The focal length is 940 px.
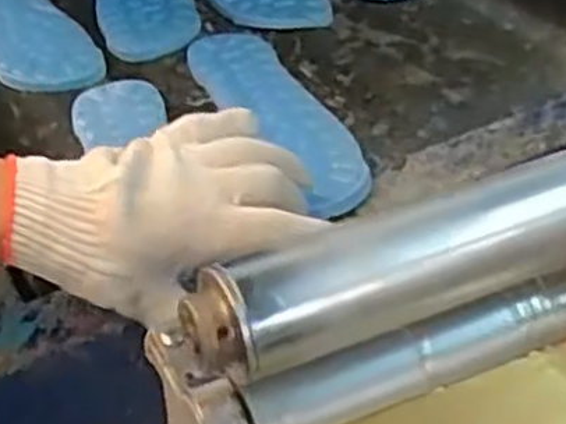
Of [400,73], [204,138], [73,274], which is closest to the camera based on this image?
[73,274]

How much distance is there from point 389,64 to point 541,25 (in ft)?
0.405

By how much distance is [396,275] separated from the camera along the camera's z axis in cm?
30.7

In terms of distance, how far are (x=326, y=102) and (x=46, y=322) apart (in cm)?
26.9

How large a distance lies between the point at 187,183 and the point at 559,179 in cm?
19.1

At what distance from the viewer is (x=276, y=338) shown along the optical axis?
0.957 ft

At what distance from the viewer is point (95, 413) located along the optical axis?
0.511 meters

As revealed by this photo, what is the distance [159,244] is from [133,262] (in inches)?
0.62

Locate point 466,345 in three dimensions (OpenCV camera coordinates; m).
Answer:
(0.066, 0.048, 0.343)

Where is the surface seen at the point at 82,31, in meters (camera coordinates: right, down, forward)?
(-0.158, -0.142, 0.744)

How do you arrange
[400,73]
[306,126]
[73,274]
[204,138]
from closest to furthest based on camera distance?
[73,274], [204,138], [306,126], [400,73]

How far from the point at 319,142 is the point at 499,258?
0.301 metres

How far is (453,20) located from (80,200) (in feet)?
1.381

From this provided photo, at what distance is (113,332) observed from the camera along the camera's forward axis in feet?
1.615

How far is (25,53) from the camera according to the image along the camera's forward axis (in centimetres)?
72.2

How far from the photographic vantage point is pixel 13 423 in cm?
49.6

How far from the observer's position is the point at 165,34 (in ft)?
2.429

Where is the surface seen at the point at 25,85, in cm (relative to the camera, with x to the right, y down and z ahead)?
(-19.1, -9.4, 69.8)

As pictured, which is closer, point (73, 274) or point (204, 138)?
point (73, 274)

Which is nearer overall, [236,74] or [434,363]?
[434,363]

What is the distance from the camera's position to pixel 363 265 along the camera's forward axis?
30.2cm

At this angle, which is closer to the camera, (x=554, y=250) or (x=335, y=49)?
(x=554, y=250)

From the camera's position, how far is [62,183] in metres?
0.441
